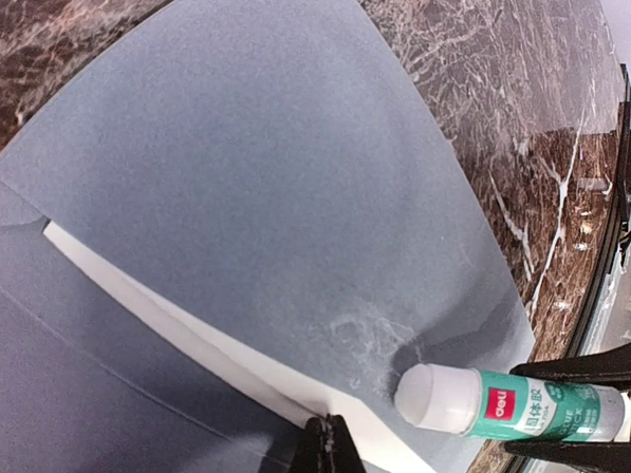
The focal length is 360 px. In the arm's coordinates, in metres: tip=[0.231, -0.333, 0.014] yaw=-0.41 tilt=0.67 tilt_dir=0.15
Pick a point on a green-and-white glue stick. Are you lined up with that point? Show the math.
Green-and-white glue stick: at (470, 402)
Where the gripper would land if it went straight down: (322, 427)
Offset right in the image ≈ 0.036 m
Offset up in the image ≈ 0.006 m
Image right, in the arm's axes = (cos(yaw), sin(yaw)) = (cos(-0.41), sin(-0.41)) = (0.917, -0.399)
Image up, in the arm's axes = (-sin(yaw), cos(yaw)) = (0.399, 0.917)
Move = offset right × image right + offset up × image up = 0.036 × (0.917, -0.399) + 0.006 × (0.399, 0.917) = (0.035, -0.009) m
Target = tip + move = (0.231, -0.333) + (0.035, -0.009) = (0.266, -0.342) m
Distance to move = √(0.035² + (-0.009)²) = 0.036 m
Lined up (within 0.02 m)? 0.036 ≥ 0.02, so no
